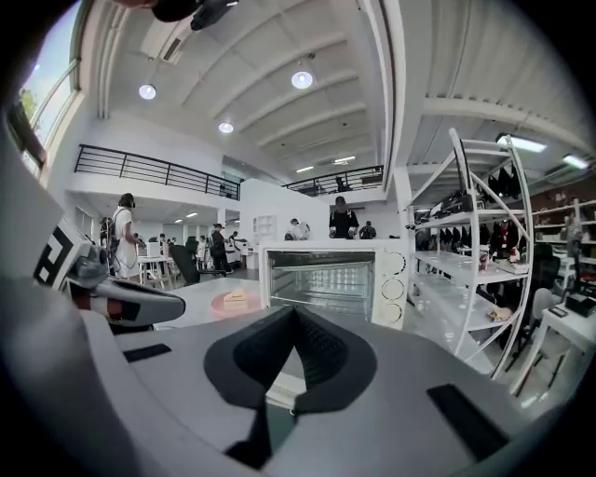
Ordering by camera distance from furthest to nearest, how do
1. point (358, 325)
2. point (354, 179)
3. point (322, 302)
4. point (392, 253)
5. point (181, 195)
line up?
1. point (354, 179)
2. point (181, 195)
3. point (322, 302)
4. point (392, 253)
5. point (358, 325)

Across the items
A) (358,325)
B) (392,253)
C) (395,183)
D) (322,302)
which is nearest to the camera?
(358,325)

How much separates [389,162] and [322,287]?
3.29 metres

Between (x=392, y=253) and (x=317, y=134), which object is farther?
(x=317, y=134)

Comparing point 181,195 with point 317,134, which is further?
point 317,134

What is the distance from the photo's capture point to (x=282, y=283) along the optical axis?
0.52 meters

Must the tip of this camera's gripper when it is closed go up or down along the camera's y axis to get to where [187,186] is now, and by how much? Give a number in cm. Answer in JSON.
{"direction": "up", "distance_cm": 173.2}

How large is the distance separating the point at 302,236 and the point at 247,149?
16.099 feet

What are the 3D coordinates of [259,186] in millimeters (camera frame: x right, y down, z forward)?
(-1385, -1801, 4934)

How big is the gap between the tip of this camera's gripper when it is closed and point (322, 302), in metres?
0.50

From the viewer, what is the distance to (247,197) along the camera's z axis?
17.165 ft

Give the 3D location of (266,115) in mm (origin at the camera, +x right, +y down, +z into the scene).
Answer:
(-1096, -4395, 4139)

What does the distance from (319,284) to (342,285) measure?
0.10 meters

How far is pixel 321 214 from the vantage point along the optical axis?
398.4cm

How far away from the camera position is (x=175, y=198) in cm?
365.0

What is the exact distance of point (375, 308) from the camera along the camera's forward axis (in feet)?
0.98

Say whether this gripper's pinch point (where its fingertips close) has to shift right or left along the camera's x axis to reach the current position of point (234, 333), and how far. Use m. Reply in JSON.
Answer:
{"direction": "left", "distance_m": 0.023}

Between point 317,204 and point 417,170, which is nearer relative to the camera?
point 417,170

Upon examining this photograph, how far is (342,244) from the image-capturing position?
34.0 centimetres

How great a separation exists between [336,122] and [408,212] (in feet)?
14.29

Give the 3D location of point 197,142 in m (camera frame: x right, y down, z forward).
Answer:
(-3.811, -3.604, 4.151)

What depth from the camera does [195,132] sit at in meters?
3.86

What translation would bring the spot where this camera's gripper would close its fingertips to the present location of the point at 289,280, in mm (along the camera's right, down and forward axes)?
(-25, 136, 462)

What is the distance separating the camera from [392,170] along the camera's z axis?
8.105 ft

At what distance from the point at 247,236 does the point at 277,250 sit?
496.0 centimetres

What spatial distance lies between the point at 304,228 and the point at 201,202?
147.96 inches

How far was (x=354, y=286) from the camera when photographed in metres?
0.53
